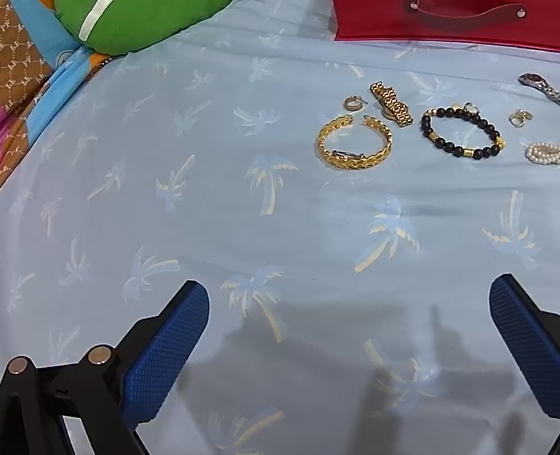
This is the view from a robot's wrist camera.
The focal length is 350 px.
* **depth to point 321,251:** 21.9 centimetres
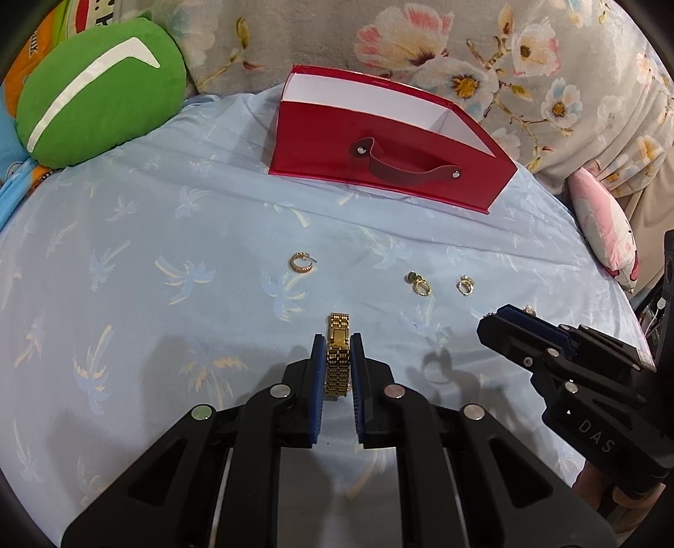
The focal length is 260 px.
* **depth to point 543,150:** 50.9 centimetres
